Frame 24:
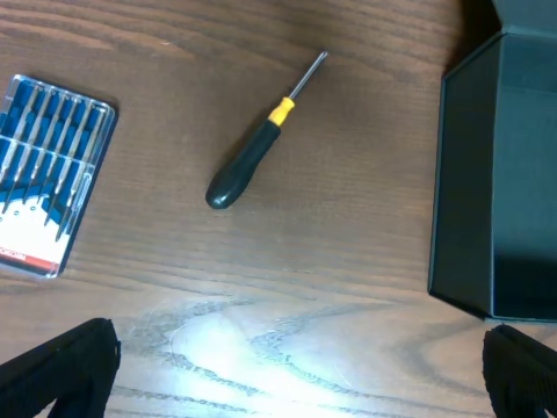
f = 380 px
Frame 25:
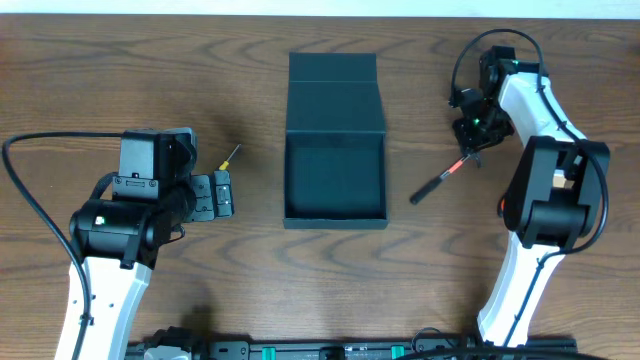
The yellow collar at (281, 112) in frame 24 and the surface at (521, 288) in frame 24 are 245 mm apart.
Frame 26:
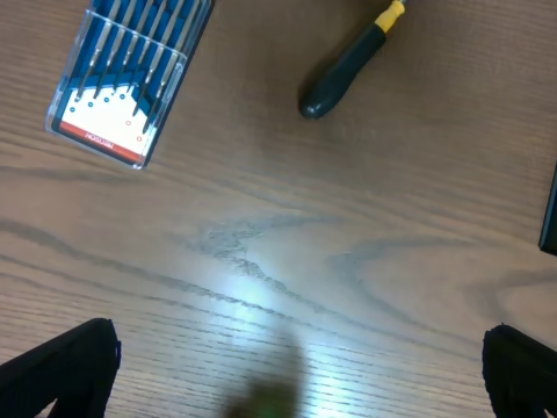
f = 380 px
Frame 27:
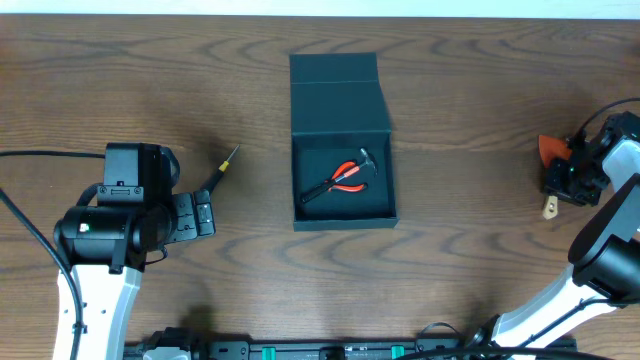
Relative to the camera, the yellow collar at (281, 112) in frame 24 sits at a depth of 283 mm.
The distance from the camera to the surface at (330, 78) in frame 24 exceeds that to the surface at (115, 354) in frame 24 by 201 mm.
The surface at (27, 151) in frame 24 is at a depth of 280 mm.
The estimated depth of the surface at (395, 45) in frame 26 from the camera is 263 mm.
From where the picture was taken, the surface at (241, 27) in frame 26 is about 266 mm away.
